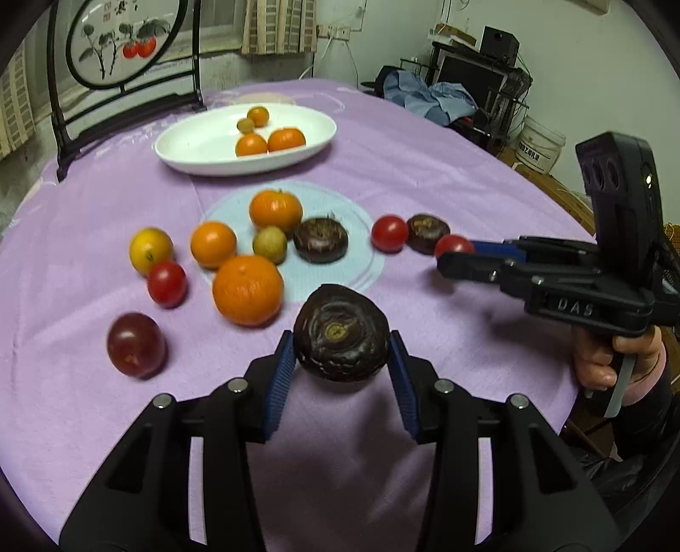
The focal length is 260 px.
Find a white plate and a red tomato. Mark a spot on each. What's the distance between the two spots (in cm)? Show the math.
White plate: at (199, 144), depth ≈ 30.7 cm
Red tomato: at (390, 230), depth ≈ 19.7 cm
Gap across the image ≈ 28.5 cm
Depth gap = 30.7 − 19.7 = 11.0 cm
Distance = √(gap across the image² + depth gap²) = √(28.5² + 11.0²) = 30.5 cm
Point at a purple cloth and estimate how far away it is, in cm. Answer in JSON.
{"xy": [341, 480], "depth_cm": 9.8}
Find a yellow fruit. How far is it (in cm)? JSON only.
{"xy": [149, 246], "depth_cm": 14.6}
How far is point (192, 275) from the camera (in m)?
0.17
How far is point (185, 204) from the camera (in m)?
0.22
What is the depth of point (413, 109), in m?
0.96
